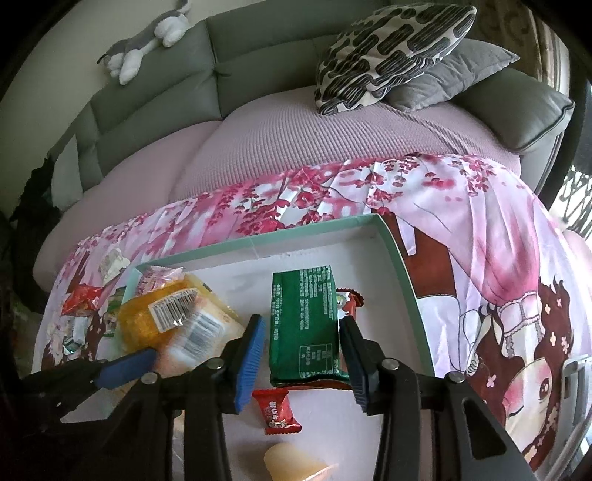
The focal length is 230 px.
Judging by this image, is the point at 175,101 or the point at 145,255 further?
the point at 175,101

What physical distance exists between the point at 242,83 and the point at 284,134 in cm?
51.5

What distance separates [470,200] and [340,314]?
8.64 inches

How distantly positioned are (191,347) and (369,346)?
11.1 cm

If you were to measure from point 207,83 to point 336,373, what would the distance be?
1006 millimetres

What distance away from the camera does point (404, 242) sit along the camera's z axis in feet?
0.673

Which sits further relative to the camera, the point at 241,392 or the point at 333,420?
the point at 333,420

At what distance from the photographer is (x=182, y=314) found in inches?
6.16

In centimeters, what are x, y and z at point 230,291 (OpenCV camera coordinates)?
(-6.8, 2.9, 21.5)

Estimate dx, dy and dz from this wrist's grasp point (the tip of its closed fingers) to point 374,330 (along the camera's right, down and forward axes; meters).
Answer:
(0.056, 0.016, 0.033)

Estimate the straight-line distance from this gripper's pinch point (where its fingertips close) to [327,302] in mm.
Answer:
19

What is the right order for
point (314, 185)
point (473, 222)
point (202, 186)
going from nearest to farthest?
point (473, 222) → point (314, 185) → point (202, 186)

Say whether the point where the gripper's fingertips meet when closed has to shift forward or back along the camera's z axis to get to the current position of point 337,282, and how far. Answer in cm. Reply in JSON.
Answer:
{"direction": "forward", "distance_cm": 6.6}

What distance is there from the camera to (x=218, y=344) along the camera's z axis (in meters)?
0.141

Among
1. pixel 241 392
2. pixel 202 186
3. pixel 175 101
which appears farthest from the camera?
pixel 175 101

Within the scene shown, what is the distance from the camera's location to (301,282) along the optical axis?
5.62 inches

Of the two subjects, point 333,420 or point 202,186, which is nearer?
point 333,420

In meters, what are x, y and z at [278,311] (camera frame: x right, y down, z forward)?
(-0.013, 0.031, 0.137)

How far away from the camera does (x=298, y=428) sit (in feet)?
0.423

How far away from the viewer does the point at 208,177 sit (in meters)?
0.375

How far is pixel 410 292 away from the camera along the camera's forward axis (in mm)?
150

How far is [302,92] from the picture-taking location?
53.2 cm

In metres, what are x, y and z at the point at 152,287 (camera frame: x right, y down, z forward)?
(-0.149, 0.027, 0.194)

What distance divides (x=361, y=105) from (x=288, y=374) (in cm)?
46.5

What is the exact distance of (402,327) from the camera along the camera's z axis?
15.6 cm

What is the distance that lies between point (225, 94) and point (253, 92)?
0.117 m

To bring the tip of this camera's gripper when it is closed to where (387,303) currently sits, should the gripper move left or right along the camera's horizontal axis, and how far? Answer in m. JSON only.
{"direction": "right", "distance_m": 0.069}
